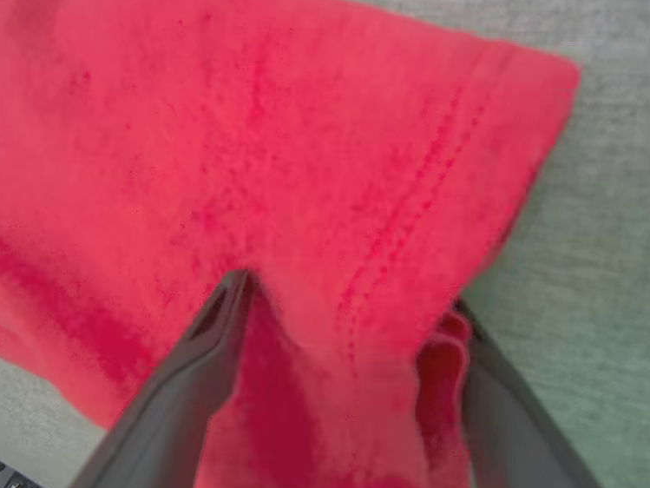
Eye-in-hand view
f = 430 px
What is the distance between the camera and the garment at (x=168, y=123)? Use m.
About 0.11 m
what depth is the point at (x=595, y=365) at
Use m.
About 0.09 m
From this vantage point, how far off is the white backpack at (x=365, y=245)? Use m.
The camera can't see the white backpack from here.
